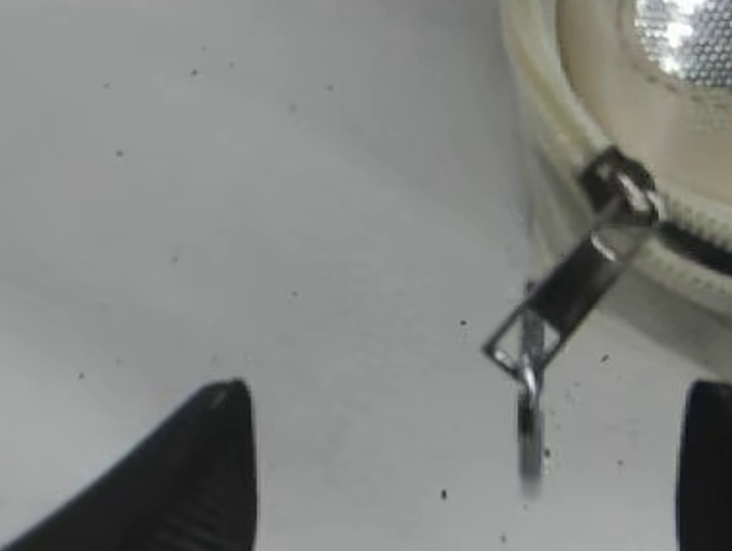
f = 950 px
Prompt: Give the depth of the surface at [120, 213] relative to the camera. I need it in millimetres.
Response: roughly 275 mm

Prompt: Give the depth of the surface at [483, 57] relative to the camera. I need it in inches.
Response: roughly 10.4 in

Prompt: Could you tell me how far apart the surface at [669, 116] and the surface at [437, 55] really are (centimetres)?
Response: roughly 16.0 cm

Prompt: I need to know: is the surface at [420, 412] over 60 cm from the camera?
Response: no

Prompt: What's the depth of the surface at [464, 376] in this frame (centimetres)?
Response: roughly 25.2 cm

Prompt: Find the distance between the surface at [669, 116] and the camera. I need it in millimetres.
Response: roughly 113 mm

